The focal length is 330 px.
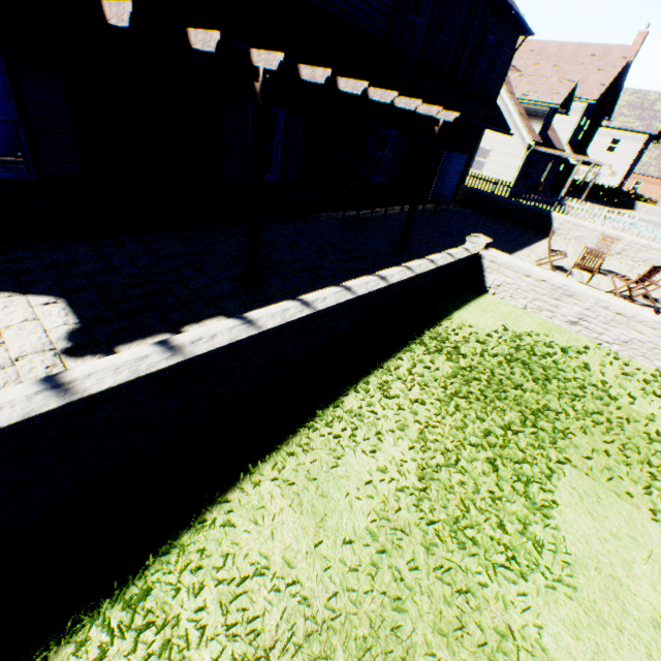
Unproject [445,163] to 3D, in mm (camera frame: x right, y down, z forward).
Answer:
(5041, -7302, 14469)

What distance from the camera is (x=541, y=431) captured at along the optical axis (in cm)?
432

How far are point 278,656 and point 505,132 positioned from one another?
1774cm

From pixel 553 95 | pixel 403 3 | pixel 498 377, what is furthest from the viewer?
pixel 553 95

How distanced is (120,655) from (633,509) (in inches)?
195

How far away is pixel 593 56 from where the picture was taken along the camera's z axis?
27312 mm

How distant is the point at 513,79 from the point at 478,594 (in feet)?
96.5

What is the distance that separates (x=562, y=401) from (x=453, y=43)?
12.3 metres

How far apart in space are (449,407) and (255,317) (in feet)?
9.21

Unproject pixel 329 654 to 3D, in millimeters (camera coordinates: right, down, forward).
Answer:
(-4, 2298, 2346)

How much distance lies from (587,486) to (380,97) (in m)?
6.34

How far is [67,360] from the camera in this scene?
11.9 feet

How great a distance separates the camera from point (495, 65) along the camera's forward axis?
1355cm

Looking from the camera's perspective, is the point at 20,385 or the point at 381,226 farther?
the point at 381,226

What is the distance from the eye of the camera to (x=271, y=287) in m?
5.86

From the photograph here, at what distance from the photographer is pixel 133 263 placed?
18.5 ft

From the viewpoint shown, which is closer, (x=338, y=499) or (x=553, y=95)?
(x=338, y=499)

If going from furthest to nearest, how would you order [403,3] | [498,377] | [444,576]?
[403,3] > [498,377] > [444,576]

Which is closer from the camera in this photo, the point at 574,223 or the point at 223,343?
the point at 223,343

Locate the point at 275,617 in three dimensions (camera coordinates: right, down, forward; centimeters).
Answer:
(-42, 217, 250)

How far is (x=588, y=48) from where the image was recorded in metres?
27.9

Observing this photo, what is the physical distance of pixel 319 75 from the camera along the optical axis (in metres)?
4.43

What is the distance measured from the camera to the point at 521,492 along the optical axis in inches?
140
